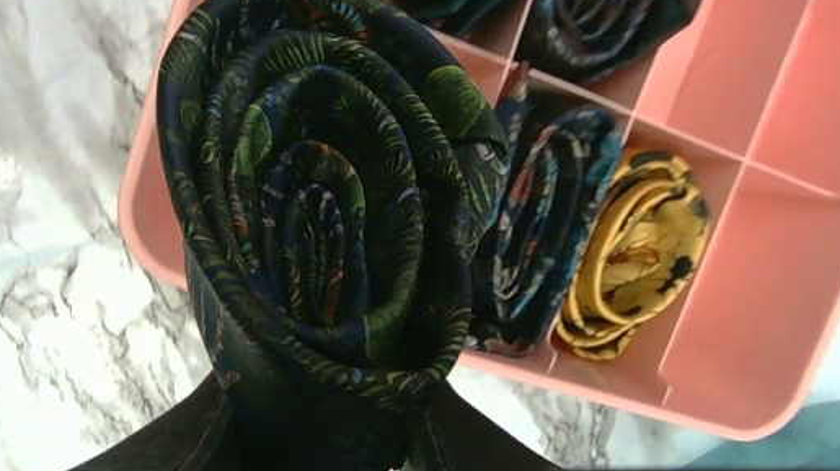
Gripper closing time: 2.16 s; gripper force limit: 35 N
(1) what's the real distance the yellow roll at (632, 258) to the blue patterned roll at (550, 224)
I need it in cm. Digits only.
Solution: 4.0
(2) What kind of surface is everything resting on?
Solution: A marble-patterned surface
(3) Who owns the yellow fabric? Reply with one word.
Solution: Unknown
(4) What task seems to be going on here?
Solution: Rolled-up pieces of patterned fabric are being put into or taken out of a divided organizer.
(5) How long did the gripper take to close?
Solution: The gripper took 2.16 s to close.
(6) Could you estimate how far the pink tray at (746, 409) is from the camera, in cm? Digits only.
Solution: 29.6
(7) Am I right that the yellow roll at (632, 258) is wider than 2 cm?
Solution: yes
